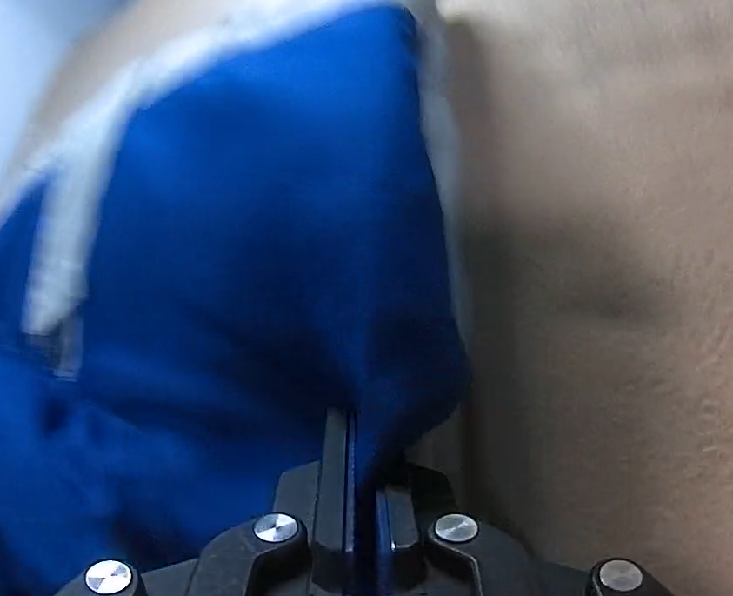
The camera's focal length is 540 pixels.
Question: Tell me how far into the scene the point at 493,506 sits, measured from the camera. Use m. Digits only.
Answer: 0.132

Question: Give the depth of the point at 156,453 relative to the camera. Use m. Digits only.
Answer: 0.134

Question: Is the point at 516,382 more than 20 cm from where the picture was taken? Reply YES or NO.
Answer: NO.

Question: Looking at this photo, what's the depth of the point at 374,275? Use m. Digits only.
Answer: 0.110

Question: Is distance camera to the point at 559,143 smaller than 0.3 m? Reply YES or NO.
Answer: YES.

